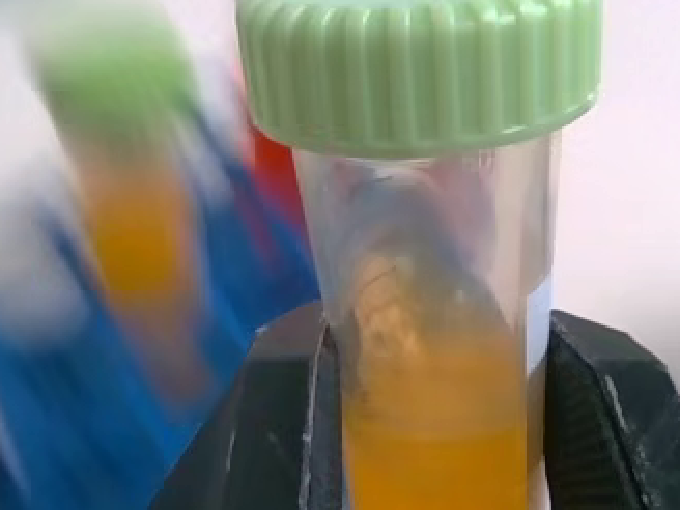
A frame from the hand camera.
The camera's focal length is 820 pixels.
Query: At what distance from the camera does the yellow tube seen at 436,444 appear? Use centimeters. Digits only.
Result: 8.4
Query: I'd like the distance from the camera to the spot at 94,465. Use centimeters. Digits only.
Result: 19.4
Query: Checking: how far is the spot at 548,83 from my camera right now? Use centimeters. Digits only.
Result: 6.8
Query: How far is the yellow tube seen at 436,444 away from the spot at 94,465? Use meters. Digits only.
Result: 0.133
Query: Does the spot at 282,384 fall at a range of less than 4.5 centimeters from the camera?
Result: No
